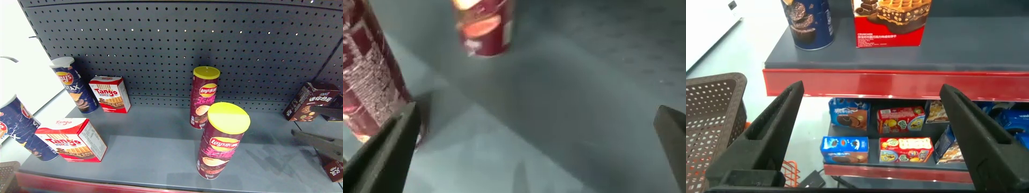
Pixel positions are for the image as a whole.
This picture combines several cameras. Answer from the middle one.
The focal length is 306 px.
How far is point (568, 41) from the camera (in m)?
0.41
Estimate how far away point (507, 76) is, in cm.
38.7
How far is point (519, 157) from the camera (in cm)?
33.2
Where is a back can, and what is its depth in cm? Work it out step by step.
Position in the image: (480, 2)
Edge pixels: (453, 6), (514, 6)
Span in the image = 514 - 453 = 61 px
Actual span ≈ 6.8 cm
Depth = focal length * actual span / span in the image = 306 * 6.8 / 61 = 34.1 cm
